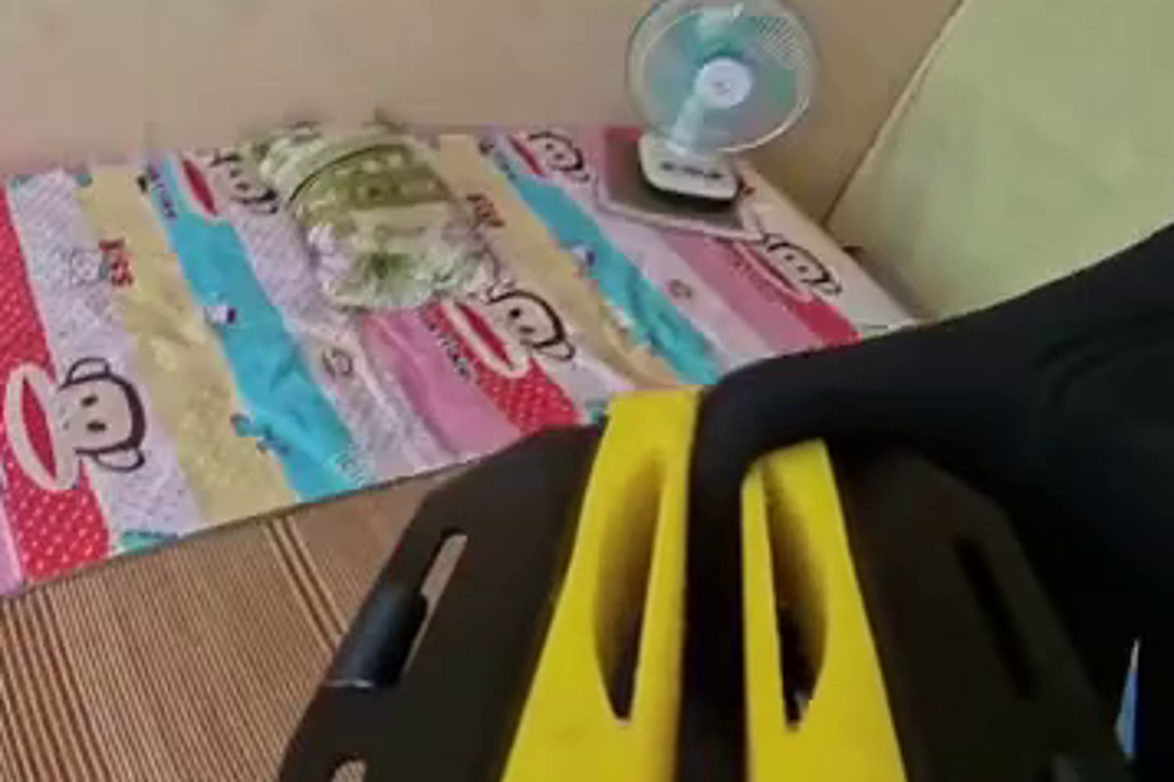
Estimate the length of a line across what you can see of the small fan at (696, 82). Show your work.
True span ≈ 32.7 cm
Edge pixels: (634, 36), (770, 139)
Apparent span = √((770 − 634)² + (139 − 36)²) = 171 px
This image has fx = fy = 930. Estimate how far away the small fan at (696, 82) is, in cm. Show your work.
Depth = focal length × true span ÷ apparent span = 930 × 32.7 ÷ 171 = 177.8 cm
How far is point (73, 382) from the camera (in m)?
0.99
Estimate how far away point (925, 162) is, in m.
2.57
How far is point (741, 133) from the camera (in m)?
1.75
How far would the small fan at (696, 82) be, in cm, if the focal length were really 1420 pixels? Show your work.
Depth = focal length × true span ÷ apparent span = 1420 × 32.7 ÷ 171 = 271.5 cm
